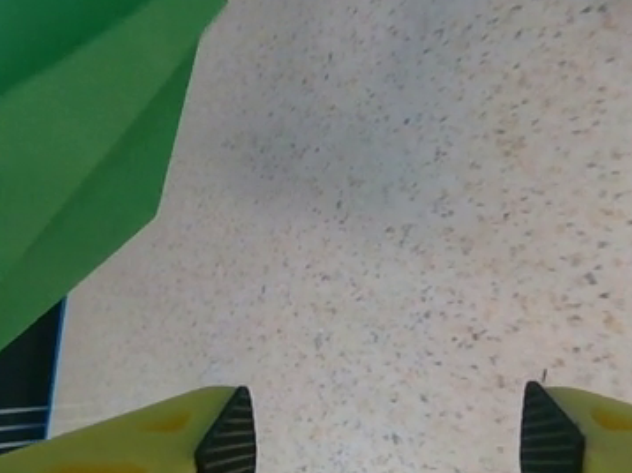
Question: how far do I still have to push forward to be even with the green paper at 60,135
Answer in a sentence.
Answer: In the pointing direction, the distance still to close between the jaws and the green paper at 60,135 is 139 mm.

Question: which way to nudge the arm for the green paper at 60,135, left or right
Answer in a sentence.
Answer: The green paper at 60,135 is positioned to the gripper's left.

